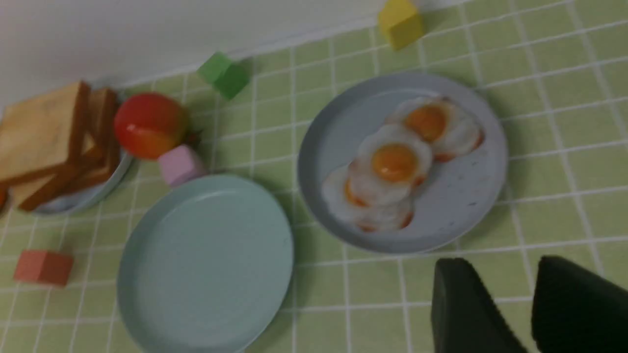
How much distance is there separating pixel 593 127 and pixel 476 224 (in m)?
0.126

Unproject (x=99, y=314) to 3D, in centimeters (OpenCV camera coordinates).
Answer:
(-22.8, 13.3, 45.6)

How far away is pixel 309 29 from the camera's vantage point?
52.2 centimetres

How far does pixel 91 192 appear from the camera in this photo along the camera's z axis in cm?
52.7

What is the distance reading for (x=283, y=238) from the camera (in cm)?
41.6

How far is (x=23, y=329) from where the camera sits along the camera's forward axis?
1.583 ft

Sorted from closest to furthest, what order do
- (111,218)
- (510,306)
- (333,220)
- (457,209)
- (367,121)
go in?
(510,306) → (457,209) → (333,220) → (367,121) → (111,218)

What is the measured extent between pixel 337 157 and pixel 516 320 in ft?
0.689

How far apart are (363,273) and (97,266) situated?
0.297 metres

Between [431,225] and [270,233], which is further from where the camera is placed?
[270,233]

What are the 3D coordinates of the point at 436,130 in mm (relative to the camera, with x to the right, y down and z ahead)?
(102, -50, 404)

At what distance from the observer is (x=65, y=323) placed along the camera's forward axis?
1.530 ft

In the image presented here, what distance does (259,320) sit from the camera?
39.1 centimetres

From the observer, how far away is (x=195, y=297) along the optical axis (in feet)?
1.389

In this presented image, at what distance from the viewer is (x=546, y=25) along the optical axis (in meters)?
0.426

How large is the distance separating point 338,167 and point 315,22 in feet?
0.628

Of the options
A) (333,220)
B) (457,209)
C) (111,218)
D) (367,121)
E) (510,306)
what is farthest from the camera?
(111,218)

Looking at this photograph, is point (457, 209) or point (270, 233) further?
point (270, 233)

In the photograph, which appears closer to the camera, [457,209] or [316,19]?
[457,209]

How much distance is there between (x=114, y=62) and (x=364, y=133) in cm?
35.3

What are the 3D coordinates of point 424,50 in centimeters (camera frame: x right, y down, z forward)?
(10.5, -13.9, 46.1)

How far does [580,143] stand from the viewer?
36.8cm

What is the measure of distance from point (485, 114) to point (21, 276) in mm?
489
